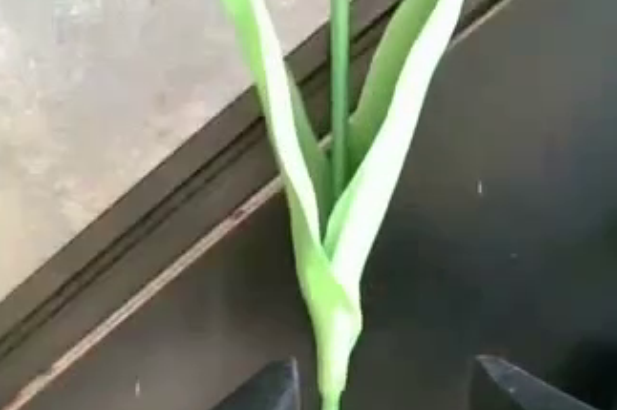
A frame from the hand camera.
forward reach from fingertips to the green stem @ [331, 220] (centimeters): 3
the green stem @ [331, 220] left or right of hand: left
